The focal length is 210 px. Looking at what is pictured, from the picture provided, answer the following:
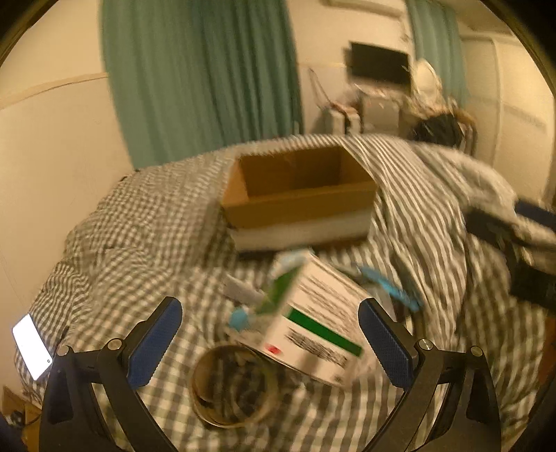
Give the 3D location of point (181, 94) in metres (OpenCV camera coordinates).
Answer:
(-0.669, -1.072, 1.240)

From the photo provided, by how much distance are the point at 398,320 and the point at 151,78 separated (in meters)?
1.464

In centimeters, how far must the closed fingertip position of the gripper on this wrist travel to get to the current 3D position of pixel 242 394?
13.7

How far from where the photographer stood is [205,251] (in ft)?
1.131

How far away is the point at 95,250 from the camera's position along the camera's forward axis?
351mm

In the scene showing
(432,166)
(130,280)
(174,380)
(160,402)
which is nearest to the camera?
(160,402)

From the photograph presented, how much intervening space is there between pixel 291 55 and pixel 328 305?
96.83 inches

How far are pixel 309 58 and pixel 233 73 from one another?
82.8 centimetres

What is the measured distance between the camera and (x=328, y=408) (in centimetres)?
15.4

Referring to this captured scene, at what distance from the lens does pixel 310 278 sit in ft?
0.470

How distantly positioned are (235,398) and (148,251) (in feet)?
1.104

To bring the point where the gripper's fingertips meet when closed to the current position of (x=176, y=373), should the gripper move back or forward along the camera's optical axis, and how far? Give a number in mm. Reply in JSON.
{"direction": "forward", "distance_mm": 40}

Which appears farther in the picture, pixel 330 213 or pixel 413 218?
pixel 413 218

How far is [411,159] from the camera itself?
506 millimetres

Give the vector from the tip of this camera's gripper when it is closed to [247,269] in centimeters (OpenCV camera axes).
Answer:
(-3.4, 1.4, 19.4)

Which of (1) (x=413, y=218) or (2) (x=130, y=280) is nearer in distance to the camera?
(2) (x=130, y=280)

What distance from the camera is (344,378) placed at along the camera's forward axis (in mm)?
128

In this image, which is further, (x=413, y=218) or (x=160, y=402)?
(x=413, y=218)

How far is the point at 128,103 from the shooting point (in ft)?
2.295

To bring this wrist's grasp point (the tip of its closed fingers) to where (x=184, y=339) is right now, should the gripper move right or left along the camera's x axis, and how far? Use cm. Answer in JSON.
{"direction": "left", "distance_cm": 9.7}

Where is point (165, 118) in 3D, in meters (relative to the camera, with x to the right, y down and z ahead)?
(-0.652, -0.744, 1.069)

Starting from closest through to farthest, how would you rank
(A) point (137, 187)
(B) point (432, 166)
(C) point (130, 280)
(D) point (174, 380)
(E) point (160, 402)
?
(E) point (160, 402) → (D) point (174, 380) → (C) point (130, 280) → (B) point (432, 166) → (A) point (137, 187)

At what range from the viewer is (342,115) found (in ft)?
5.276

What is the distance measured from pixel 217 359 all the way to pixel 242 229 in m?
0.174

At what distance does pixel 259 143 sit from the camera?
72.1cm

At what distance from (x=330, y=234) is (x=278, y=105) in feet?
7.503

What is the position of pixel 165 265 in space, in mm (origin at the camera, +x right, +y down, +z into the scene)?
(-191, 52, 357)
